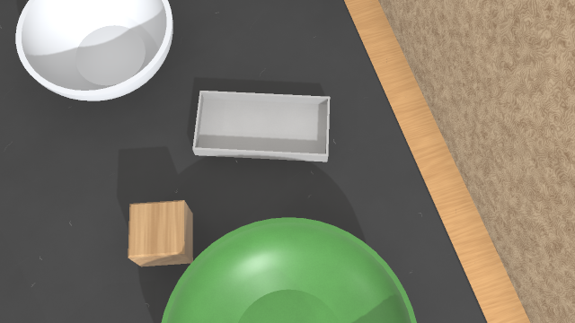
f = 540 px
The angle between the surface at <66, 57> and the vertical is 50°.
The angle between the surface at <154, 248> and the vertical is 89°.
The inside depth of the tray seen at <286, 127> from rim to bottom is 0.9 cm.
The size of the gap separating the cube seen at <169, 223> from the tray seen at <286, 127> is 4.3 cm.
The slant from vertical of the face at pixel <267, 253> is 51°.
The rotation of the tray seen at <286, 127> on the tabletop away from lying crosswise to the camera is 3°.
